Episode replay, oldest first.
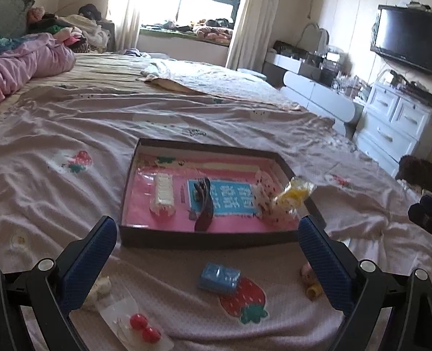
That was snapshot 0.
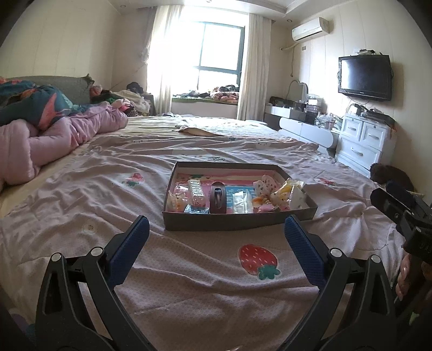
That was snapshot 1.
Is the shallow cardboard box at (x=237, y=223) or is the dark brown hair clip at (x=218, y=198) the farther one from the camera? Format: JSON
{"result": "dark brown hair clip"}

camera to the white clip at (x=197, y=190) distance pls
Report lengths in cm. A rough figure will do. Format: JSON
{"result_cm": 31}

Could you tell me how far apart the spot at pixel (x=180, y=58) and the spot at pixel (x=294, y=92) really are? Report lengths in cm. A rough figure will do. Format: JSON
{"result_cm": 227}

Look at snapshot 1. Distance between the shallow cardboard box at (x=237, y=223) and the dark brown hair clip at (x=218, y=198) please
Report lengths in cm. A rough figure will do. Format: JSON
{"result_cm": 8}

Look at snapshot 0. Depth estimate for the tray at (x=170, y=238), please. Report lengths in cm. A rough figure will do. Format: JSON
{"result_cm": 26}

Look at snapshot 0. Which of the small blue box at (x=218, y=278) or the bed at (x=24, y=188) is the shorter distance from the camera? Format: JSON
{"result": "small blue box"}

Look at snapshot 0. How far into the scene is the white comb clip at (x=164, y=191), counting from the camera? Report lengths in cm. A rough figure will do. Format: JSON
{"result_cm": 30}

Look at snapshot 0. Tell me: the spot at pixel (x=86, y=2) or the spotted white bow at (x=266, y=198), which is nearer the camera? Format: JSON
{"result": "spotted white bow at (x=266, y=198)"}

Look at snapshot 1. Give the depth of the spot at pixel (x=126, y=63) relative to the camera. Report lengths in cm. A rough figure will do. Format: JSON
{"result_cm": 221}

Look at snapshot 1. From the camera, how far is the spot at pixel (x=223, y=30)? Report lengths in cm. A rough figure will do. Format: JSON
{"result_cm": 257}

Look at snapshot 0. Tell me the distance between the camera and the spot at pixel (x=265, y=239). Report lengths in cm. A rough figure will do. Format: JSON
{"result_cm": 29}

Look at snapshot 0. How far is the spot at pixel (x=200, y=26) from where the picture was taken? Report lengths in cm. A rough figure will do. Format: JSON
{"result_cm": 249}

